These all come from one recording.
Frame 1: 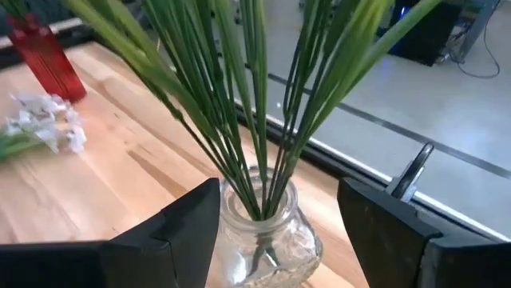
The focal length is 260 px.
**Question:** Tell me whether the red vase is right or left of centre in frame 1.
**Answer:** Left

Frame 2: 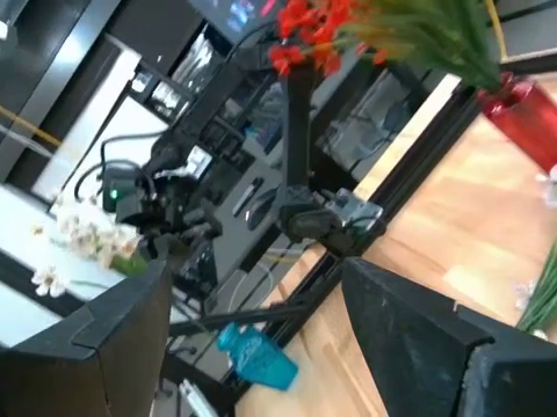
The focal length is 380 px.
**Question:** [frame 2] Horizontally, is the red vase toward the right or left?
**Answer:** Right

